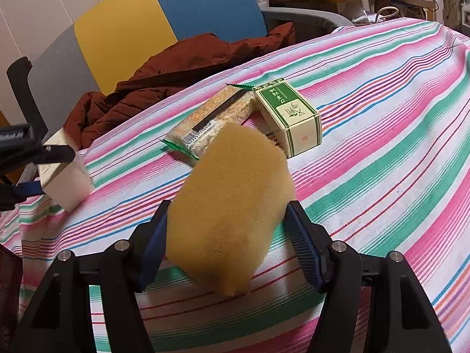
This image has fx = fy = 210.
> Between the yellow sponge and the green-and-white box, which is further from where the shot was taken?
A. the yellow sponge B. the green-and-white box
B
> In the real world, how wide is the yellow sponge?
A. 5.3 cm B. 20.3 cm C. 10.3 cm D. 39.8 cm
A
> Looking at this photo, what's the depth of the rust-red garment?
A. 21.0 cm B. 39.9 cm
B
